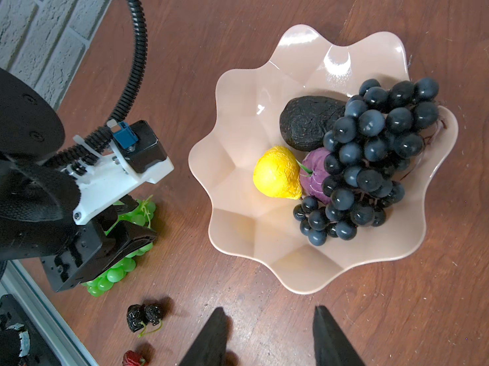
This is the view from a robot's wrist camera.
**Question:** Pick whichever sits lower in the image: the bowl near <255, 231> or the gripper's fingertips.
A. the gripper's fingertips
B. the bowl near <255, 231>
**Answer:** A

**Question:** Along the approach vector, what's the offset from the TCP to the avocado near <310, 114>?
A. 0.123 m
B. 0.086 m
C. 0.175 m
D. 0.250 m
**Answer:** C

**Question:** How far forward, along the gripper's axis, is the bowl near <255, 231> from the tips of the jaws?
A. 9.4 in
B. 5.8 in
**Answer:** B

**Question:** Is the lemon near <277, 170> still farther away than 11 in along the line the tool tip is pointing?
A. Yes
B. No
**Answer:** B

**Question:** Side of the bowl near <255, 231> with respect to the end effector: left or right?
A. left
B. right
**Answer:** A

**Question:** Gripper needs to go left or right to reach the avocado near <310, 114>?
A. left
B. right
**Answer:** B

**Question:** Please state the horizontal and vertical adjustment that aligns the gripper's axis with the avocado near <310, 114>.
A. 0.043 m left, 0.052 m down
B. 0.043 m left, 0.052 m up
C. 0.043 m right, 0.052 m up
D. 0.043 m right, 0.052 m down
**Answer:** C

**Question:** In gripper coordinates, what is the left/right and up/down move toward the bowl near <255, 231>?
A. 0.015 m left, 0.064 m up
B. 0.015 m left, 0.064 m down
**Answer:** B

